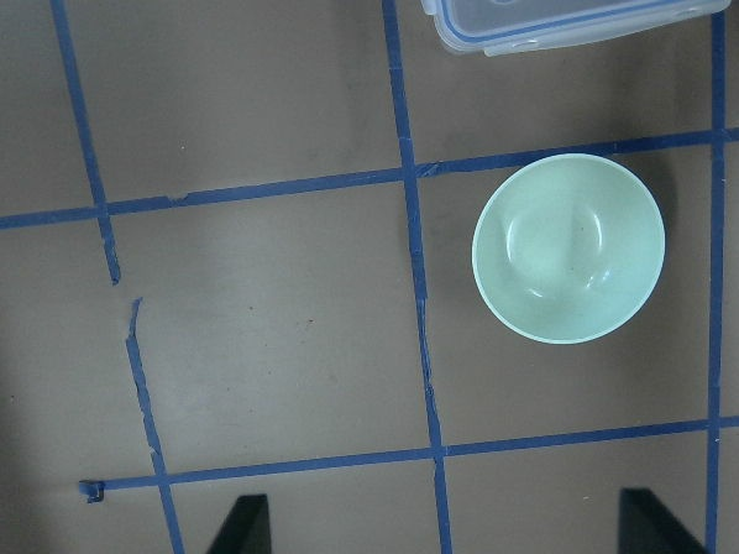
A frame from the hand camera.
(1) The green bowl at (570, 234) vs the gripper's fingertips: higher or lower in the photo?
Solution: Higher.
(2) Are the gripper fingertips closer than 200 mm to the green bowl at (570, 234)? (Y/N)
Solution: N.
